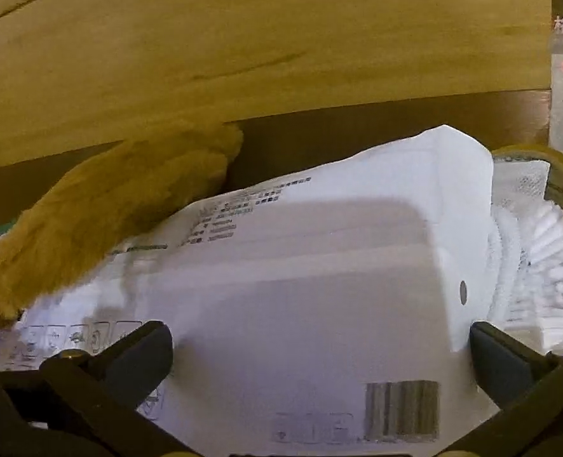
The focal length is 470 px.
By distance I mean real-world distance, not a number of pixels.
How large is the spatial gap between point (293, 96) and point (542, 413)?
0.775 ft

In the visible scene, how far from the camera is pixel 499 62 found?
0.760ft

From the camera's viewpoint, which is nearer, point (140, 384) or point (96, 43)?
point (140, 384)

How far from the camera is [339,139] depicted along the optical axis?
0.287 metres

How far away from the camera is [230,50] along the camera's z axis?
10.19 inches

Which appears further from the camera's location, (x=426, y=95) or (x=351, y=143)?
(x=351, y=143)

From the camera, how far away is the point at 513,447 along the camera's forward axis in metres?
0.058

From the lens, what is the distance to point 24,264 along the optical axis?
0.210 m

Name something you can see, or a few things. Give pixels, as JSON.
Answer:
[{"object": "large white packet", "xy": [307, 296]}]

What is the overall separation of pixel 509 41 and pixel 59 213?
0.255m

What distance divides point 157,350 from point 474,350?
0.280 feet

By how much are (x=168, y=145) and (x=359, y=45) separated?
0.422ft

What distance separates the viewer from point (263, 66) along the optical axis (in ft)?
0.860

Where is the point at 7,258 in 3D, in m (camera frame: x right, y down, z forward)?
(-0.137, 0.016, 0.209)

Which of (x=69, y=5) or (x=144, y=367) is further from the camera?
(x=69, y=5)

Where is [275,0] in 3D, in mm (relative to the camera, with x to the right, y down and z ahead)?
(-5, -122, 235)

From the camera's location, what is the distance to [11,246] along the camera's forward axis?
0.213m

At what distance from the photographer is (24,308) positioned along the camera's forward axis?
211mm
